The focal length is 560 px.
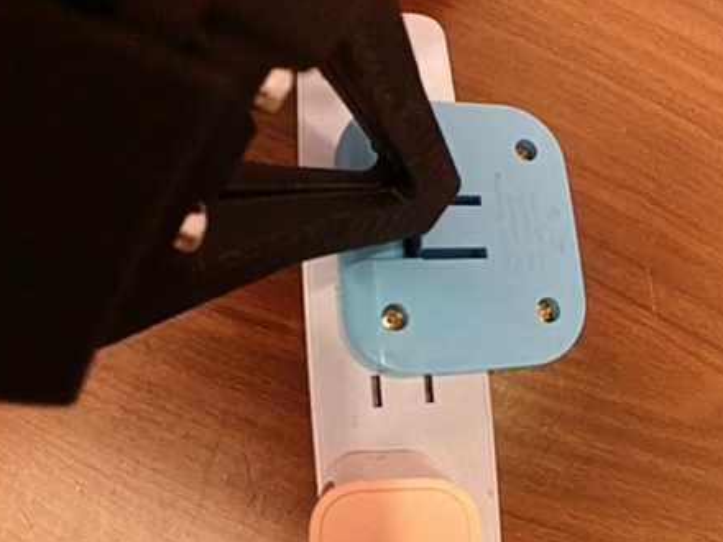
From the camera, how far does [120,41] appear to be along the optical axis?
2.5 centimetres

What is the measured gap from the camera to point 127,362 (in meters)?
0.16

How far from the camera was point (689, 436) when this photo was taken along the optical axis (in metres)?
0.16

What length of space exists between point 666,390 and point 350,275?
0.12 m

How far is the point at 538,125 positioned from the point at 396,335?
0.209ft

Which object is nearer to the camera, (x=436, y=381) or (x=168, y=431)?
(x=436, y=381)

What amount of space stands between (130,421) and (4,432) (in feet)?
0.17

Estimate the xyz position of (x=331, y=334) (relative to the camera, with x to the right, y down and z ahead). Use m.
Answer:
(-0.007, 0.015, 0.132)

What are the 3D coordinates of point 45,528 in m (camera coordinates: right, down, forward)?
(-0.107, 0.083, 0.151)

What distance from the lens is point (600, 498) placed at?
154 mm

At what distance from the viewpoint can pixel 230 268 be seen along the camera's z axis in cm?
8.1

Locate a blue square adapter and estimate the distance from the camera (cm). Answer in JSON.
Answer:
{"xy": [483, 253], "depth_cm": 12.4}

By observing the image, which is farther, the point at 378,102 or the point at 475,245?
the point at 475,245

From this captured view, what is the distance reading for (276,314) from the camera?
166mm

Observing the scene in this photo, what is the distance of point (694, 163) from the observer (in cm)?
17.7

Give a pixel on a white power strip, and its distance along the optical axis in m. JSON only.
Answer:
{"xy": [401, 401], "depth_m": 0.128}

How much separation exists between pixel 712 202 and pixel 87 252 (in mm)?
204

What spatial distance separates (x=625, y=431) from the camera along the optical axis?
158mm

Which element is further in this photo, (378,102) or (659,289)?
(659,289)
